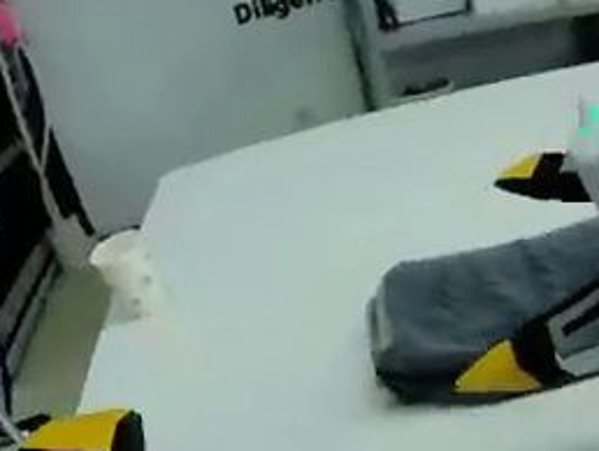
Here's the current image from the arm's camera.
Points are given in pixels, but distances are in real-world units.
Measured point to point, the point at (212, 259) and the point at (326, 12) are 83.7 inches apart.
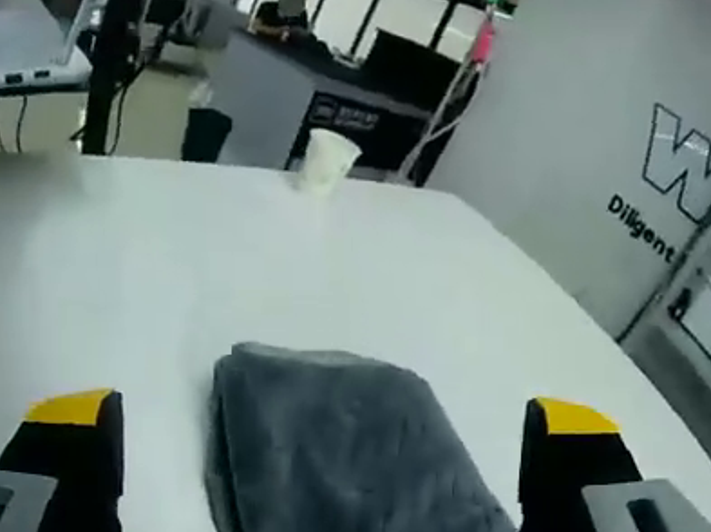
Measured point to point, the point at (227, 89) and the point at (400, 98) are 46.4 inches apart.
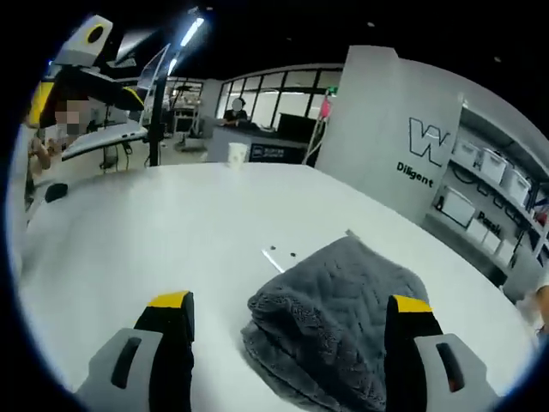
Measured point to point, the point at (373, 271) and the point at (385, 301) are 1.6 inches apart.
